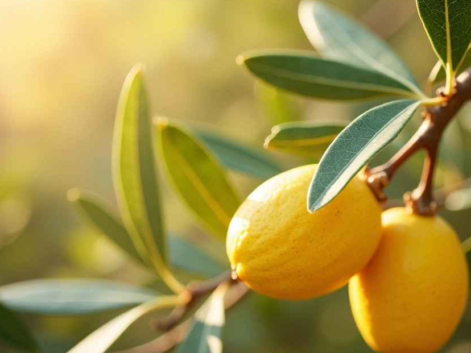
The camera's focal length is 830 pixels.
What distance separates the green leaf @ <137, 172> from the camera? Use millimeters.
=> 257
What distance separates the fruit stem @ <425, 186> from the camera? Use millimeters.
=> 224
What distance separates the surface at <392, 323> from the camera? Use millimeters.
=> 215
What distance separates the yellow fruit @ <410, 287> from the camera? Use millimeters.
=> 212
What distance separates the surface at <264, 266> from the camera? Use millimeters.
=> 201
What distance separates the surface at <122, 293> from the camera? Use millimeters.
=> 275
